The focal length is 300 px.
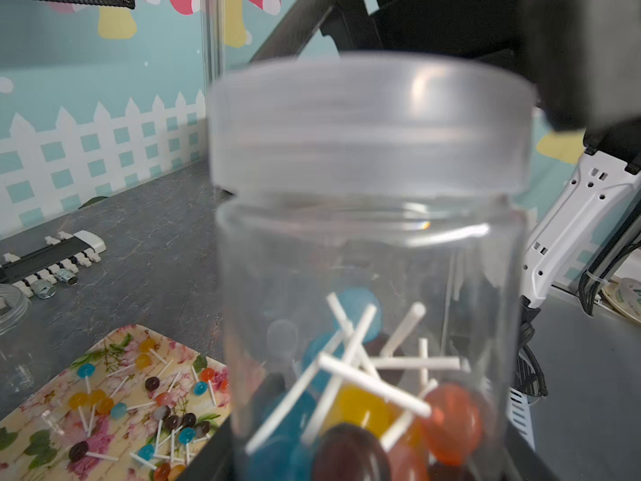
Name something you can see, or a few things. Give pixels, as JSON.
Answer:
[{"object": "clear plastic jar", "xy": [366, 250]}, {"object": "candies", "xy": [362, 423]}]

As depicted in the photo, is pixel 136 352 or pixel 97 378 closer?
pixel 97 378

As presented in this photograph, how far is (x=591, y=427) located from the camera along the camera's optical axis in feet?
1.344

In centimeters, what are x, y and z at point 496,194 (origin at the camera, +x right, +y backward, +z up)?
(3.7, -5.9, 0.9)

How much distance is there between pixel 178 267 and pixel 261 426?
1.806 ft

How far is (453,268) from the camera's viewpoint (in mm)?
63

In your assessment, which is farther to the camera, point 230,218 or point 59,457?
point 59,457

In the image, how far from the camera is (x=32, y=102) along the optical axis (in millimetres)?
561

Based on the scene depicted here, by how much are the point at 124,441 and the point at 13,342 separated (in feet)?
0.677

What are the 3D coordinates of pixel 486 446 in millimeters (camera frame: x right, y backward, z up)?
(34, -60, -40)

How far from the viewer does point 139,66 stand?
69.1 centimetres

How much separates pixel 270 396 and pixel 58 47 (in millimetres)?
738

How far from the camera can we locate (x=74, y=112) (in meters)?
0.620

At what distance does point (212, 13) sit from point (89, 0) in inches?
14.51

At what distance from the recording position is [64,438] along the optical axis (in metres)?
0.353

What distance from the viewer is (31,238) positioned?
1.913 feet

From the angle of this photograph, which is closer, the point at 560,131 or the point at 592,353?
the point at 560,131

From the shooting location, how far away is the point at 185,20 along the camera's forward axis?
0.746 metres
